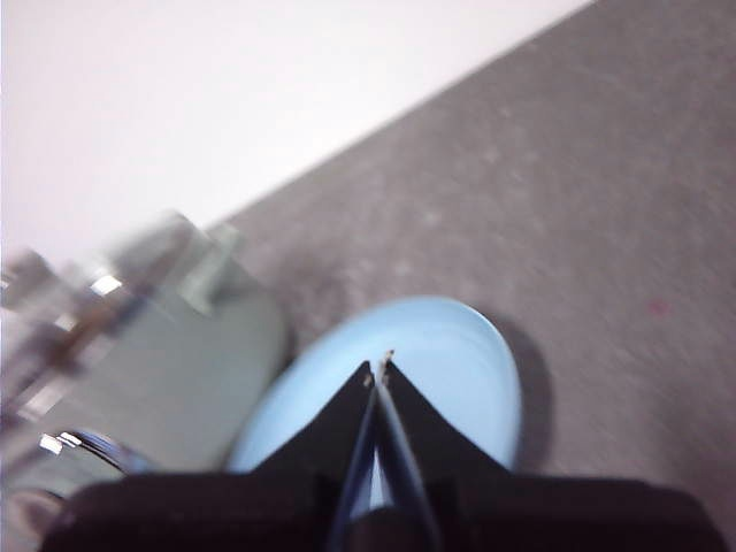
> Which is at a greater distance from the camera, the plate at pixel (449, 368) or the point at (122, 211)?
the point at (122, 211)
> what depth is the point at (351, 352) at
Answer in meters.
0.378 meters
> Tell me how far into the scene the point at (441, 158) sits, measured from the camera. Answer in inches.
22.4 inches
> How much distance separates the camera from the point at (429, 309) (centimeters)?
34.5 centimeters
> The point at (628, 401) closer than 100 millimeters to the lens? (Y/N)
N
